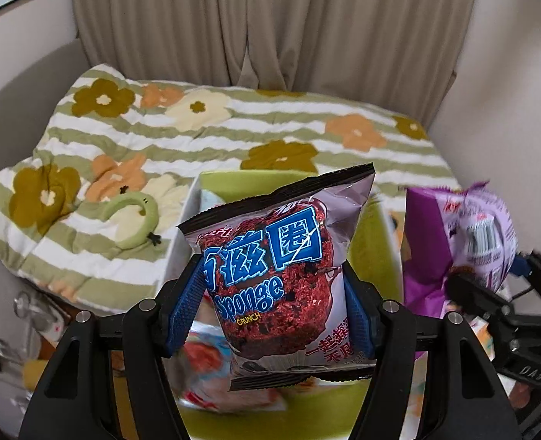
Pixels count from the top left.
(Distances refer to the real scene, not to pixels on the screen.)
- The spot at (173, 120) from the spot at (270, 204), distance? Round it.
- Close to 90 centimeters.
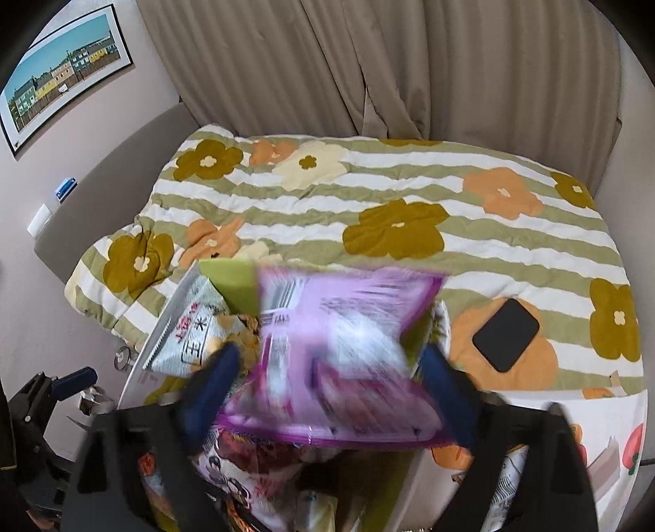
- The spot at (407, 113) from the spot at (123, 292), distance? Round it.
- Close to 123 centimeters.
